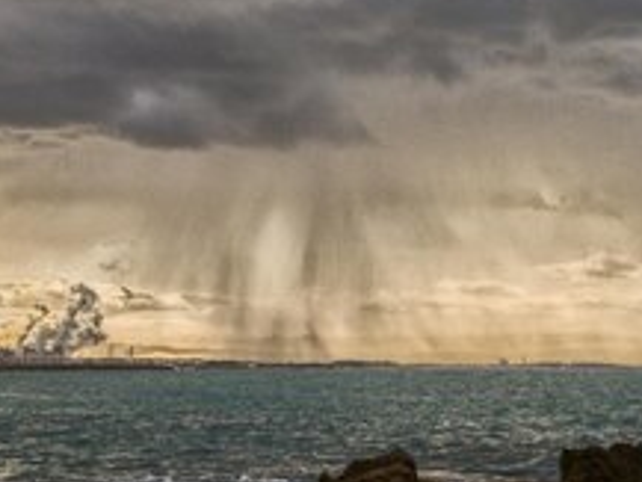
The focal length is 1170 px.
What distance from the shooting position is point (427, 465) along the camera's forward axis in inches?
3142

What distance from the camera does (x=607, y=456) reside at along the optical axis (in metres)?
53.0

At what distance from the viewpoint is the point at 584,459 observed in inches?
2086

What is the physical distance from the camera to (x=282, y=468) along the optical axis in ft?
249
